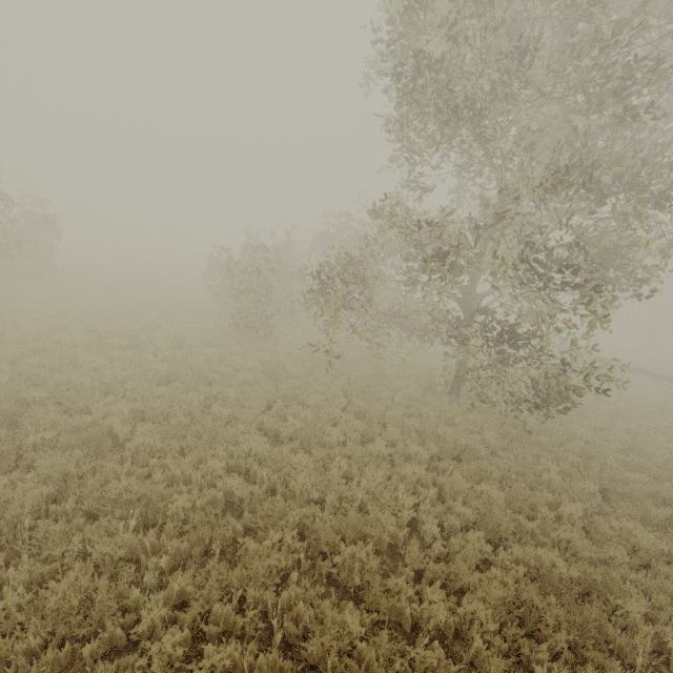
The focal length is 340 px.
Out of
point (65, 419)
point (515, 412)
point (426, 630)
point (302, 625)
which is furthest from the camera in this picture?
point (515, 412)

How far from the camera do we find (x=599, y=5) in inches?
256

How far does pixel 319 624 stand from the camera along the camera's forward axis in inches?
171

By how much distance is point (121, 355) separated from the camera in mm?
11031

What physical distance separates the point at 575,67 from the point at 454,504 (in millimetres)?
8448

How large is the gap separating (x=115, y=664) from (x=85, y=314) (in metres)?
14.5

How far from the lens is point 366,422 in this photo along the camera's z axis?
10.1 m

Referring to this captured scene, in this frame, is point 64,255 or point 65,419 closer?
point 65,419

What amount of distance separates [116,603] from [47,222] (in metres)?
21.6

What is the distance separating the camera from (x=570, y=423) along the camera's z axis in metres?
12.1

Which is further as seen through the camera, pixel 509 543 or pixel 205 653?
pixel 509 543

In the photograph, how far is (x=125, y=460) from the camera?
6.82 m

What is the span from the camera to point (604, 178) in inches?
267

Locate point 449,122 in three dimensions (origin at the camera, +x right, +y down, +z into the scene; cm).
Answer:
(226, -429, 674)

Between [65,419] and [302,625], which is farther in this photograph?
[65,419]

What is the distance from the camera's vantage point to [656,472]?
32.6ft

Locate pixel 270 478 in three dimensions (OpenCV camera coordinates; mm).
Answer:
(-1364, 2957, 6984)

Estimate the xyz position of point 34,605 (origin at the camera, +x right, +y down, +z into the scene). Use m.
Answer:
(-3.63, 3.23, 4.04)

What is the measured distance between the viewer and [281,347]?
49.8ft

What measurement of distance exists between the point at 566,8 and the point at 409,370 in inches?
449

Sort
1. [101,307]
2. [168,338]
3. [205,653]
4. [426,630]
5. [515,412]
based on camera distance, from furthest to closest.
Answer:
[101,307] → [168,338] → [515,412] → [426,630] → [205,653]
